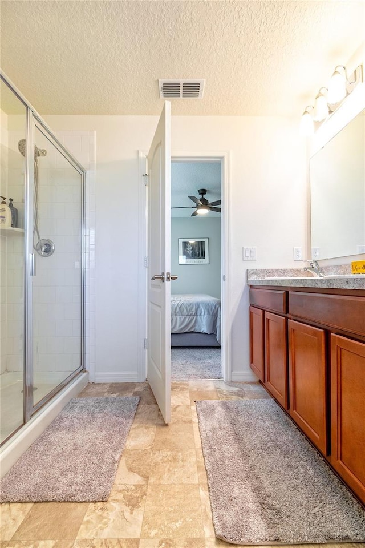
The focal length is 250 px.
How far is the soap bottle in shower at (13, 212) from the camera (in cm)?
174.5
